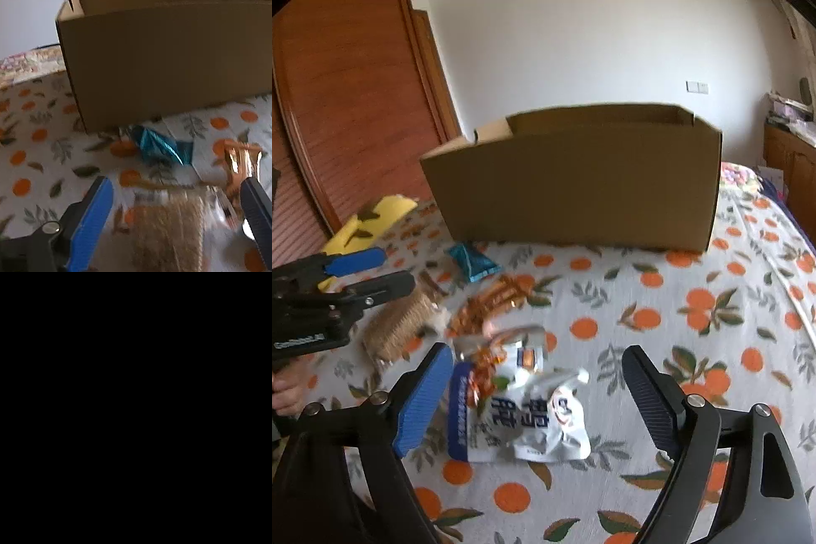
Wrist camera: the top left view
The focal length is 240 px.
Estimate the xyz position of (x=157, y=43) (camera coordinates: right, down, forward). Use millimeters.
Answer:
(16, -77, 185)

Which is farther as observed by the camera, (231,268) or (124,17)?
(124,17)

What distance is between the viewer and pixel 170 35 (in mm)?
182

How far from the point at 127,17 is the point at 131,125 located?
0.114 m

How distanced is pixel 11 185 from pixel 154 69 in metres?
0.175

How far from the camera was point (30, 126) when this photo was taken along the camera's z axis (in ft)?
0.864

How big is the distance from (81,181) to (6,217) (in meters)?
0.079

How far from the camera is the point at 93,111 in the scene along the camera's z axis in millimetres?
222

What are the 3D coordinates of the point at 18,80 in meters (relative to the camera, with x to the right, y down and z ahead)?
(-0.502, -0.219, 0.874)

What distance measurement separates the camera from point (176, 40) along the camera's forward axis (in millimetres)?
186

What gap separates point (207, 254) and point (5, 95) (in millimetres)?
344

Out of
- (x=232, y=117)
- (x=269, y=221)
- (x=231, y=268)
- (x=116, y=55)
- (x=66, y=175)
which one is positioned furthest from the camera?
(x=232, y=117)

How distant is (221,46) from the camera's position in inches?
7.85

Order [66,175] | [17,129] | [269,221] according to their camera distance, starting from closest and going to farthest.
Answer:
[269,221], [66,175], [17,129]

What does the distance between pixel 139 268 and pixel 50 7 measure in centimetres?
196.4

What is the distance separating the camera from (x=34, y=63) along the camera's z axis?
3.239 ft

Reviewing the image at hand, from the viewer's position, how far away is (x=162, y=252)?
0.402 ft

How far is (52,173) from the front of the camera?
210mm

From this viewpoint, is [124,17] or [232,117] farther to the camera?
[232,117]

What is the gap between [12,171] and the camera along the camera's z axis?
0.702 feet

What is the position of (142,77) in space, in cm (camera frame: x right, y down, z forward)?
(0.5, -5.2, 20.7)

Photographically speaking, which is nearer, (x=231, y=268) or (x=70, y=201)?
(x=231, y=268)

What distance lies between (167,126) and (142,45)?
0.090 meters
